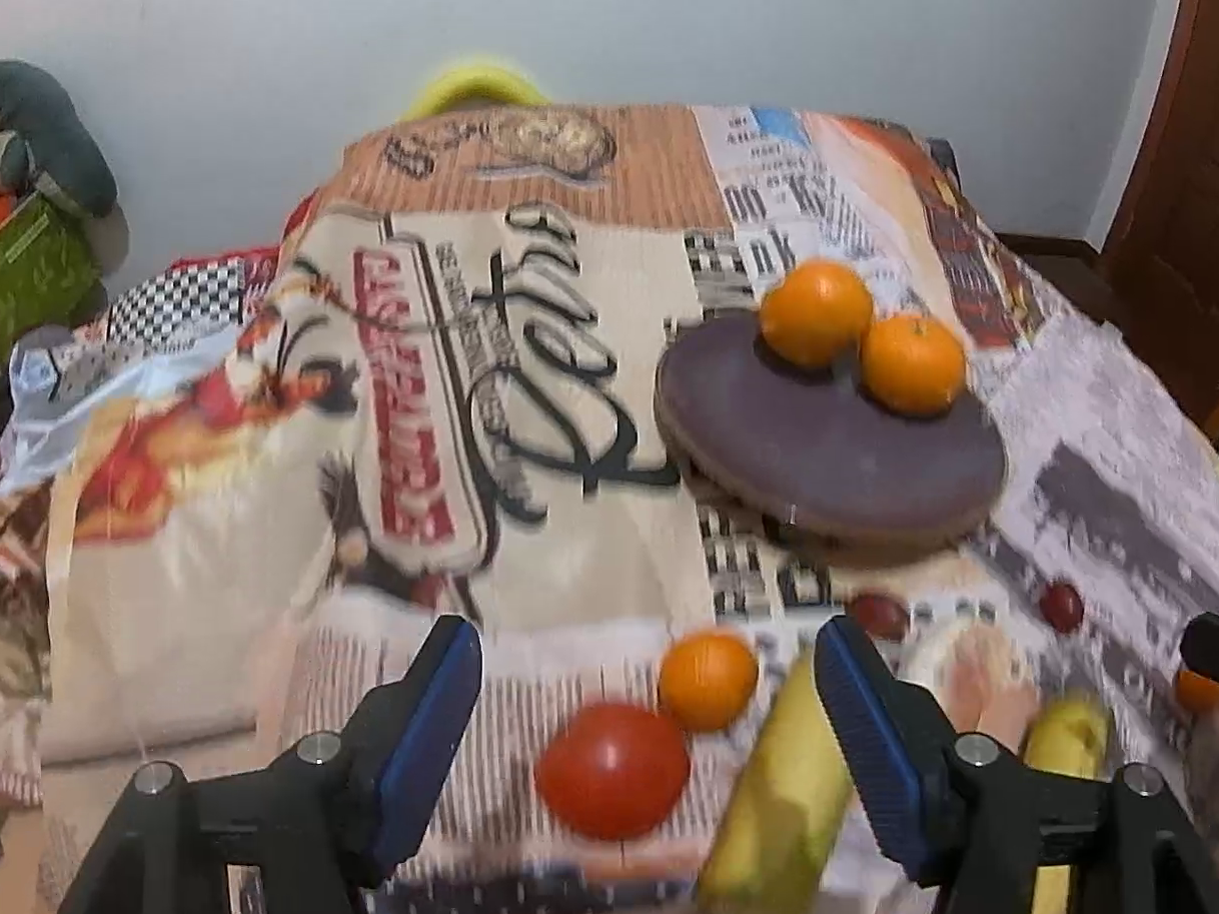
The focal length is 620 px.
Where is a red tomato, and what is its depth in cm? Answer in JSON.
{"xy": [613, 773], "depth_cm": 16.6}
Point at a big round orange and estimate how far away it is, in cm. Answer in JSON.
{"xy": [819, 311], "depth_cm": 32.1}
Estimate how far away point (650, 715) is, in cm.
18.4
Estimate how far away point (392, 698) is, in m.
0.09
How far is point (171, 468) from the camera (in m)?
0.23
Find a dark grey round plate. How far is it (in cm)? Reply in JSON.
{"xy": [802, 447], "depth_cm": 30.9}
